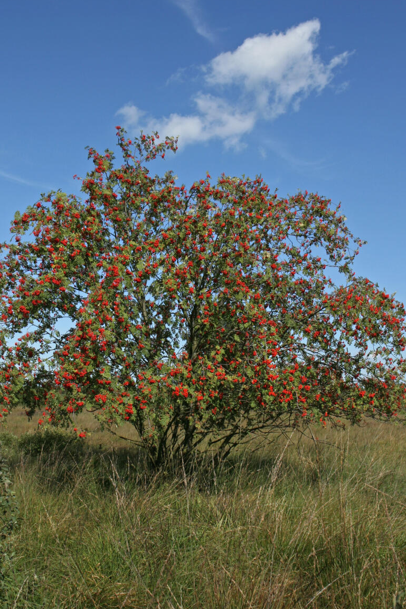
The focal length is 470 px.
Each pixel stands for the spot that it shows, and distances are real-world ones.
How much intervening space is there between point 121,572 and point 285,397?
2.76 metres

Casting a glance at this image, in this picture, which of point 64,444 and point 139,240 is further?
point 64,444

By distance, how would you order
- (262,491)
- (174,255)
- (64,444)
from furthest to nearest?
(64,444) → (174,255) → (262,491)

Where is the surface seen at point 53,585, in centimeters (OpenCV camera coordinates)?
(-115, 216, 351)

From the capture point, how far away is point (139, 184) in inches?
289

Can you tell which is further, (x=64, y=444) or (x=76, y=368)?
(x=64, y=444)

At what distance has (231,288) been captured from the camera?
243 inches

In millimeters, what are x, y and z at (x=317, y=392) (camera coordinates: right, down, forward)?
(1468, 1144, 6187)

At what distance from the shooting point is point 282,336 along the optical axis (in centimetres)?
661

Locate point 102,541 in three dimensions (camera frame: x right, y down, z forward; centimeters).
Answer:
(-87, 205, 400)

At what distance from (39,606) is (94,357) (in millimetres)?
3008

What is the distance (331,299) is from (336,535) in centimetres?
335

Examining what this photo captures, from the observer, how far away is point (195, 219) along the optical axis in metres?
6.62

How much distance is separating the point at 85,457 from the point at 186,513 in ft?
11.4

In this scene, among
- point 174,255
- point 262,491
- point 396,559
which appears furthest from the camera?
point 174,255

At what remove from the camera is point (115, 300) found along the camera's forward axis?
5953 mm

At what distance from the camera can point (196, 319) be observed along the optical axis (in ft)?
22.2

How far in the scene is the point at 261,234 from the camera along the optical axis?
23.0ft

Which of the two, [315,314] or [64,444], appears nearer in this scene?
[315,314]

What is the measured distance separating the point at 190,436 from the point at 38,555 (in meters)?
3.17

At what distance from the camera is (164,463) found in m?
7.13

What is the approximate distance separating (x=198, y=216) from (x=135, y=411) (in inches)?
111

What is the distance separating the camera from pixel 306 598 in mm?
3327
